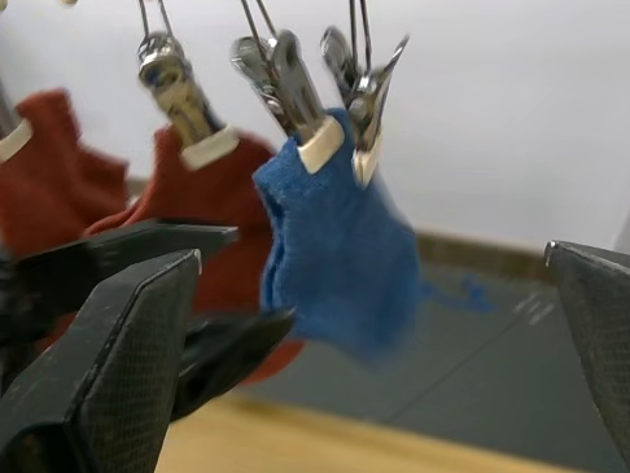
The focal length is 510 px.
Of pixel x=306, y=198 and pixel x=173, y=257, which is a longer way from the camera?
Answer:
Pixel x=306, y=198
Distance of pixel x=151, y=281 from the lens in meters?
Answer:
0.083 m
Can you estimate how far pixel x=139, y=426 is from pixel x=151, y=281 in meters?
Answer:
0.022 m
please estimate depth for pixel x=604, y=392
(Unit: meters)
Answer:
0.084 m
Work out how far pixel x=139, y=426 is from the camera's viewpoint. (Unit: meters)
Answer:
0.076 m
From where this photo was taken, how far away is pixel x=52, y=350 in meters?
Answer:
0.070 m
how far is pixel x=306, y=198 from pixel x=52, y=350 in real life
(Unit: meters)
Answer:
0.146 m
depth from camera for pixel x=92, y=338
(Unit: meters)
Answer:
0.069 m
